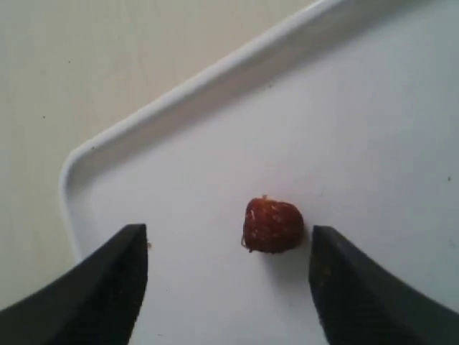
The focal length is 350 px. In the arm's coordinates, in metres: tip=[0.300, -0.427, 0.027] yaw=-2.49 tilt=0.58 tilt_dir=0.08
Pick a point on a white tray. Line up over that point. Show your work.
White tray: pixel (330, 116)
Going straight down, the gripper lands at: (263, 231)
Gap right in the image ≈ 0.021 m
Gap up in the image ≈ 0.047 m
Image right, in the arm's axes = (cos(yaw), sin(yaw)) = (cos(-2.49), sin(-2.49)) = (-0.795, -0.606)
Image up, in the arm's axes = (-sin(yaw), cos(yaw)) = (0.606, -0.795)
Move = gap right × image right + gap up × image up = 0.021 × (-0.795, -0.606) + 0.047 × (0.606, -0.795) = (0.012, -0.050) m
Goal = tip + move = (0.300, -0.427) + (0.012, -0.050) = (0.312, -0.477) m
Distance to move = √(0.012² + (-0.050)²) = 0.051 m
Lined up to begin with (within 0.02 m)? 0.051 ≥ 0.02, so no
